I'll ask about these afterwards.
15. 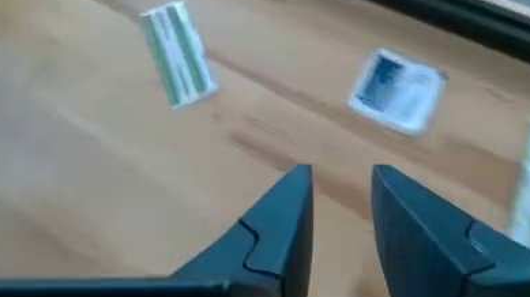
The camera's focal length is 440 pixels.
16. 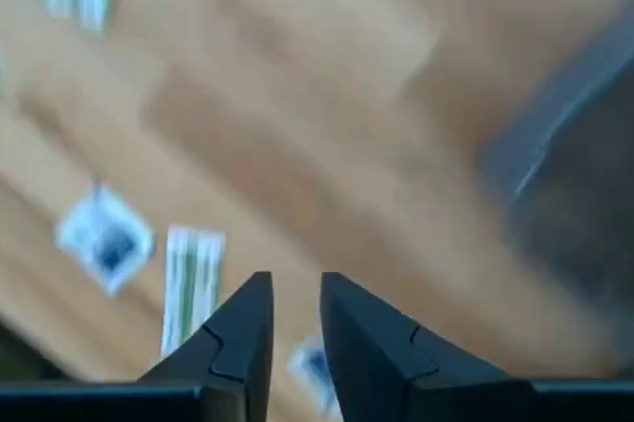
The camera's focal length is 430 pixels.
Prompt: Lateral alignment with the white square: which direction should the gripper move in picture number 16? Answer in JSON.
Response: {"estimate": "left"}

